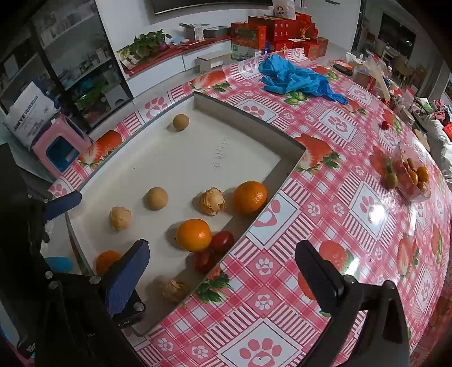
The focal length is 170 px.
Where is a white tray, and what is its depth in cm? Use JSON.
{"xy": [225, 148], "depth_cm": 23.9}
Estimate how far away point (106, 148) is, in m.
0.242
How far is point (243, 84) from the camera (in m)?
0.321
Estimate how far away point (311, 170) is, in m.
0.221
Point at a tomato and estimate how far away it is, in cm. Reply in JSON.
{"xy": [222, 241], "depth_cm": 16.6}
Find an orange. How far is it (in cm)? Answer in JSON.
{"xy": [193, 236], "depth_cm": 16.1}
